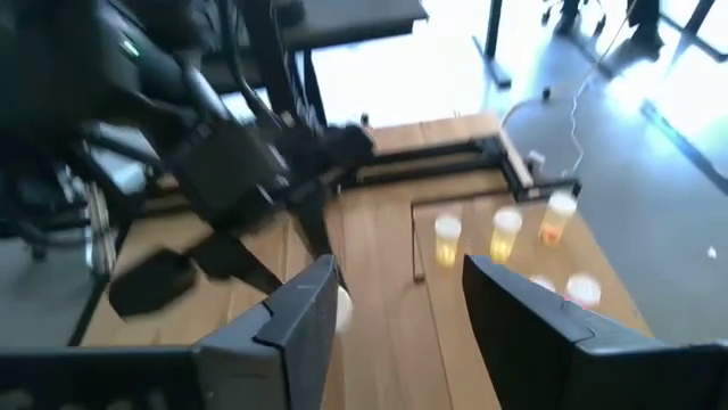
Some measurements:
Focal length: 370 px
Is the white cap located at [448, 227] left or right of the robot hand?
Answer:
right
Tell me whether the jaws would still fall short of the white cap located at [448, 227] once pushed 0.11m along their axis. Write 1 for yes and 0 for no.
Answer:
1
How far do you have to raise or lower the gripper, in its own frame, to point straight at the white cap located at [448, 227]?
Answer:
down by 0.096m
